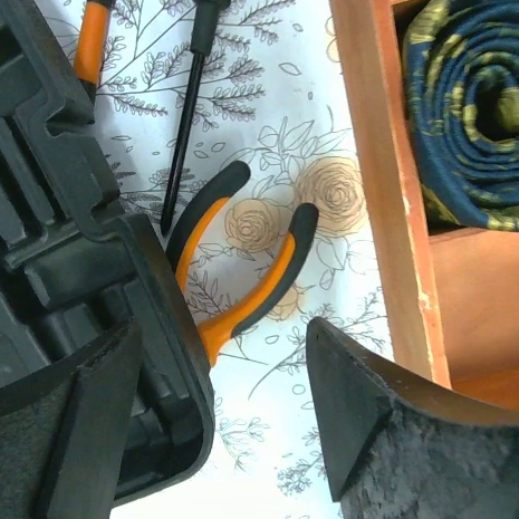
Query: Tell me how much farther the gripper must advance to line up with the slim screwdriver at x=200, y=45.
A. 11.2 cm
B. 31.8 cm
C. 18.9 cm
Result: A
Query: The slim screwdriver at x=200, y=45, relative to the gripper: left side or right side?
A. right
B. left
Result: B
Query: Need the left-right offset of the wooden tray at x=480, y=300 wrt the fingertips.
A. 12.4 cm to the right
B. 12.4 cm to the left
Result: A
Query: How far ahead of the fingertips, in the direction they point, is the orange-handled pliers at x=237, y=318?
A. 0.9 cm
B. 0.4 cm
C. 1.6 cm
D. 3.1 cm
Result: D
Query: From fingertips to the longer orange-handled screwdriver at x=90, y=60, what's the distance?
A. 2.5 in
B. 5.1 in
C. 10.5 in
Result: B
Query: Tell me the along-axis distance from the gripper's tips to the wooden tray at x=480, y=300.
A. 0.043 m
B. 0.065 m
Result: A
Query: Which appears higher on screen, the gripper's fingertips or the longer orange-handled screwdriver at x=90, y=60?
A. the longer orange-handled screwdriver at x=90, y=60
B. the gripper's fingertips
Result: A
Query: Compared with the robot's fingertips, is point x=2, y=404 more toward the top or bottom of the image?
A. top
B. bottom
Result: B
